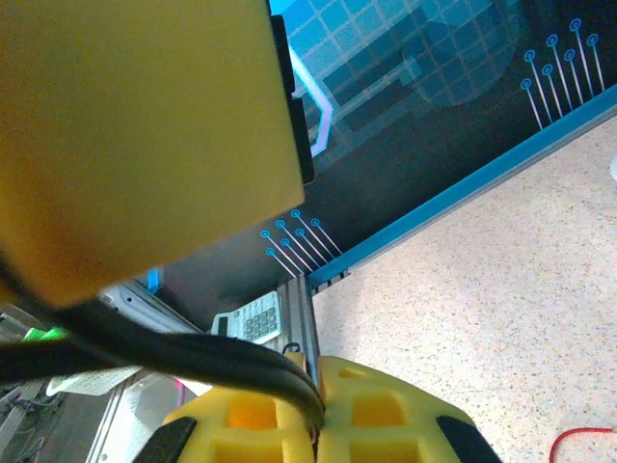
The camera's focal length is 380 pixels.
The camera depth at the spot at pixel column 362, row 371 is 8 cm.
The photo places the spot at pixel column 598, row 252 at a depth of 45 cm.
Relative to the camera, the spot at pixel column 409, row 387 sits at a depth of 7 cm.
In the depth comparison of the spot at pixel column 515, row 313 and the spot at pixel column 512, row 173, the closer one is the spot at pixel column 515, row 313.
